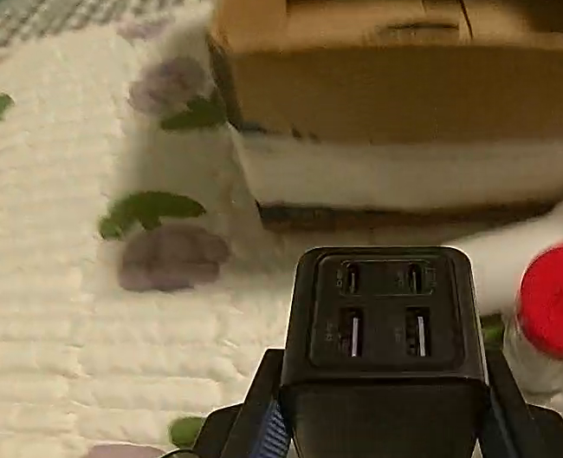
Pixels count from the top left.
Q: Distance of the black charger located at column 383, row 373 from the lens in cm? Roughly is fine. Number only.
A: 9
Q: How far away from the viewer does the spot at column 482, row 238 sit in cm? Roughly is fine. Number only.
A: 20
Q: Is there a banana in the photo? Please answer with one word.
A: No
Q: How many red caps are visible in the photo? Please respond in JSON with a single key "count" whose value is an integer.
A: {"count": 1}
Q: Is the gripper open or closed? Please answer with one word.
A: Closed
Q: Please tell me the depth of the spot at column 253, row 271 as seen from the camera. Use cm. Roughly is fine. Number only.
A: 24
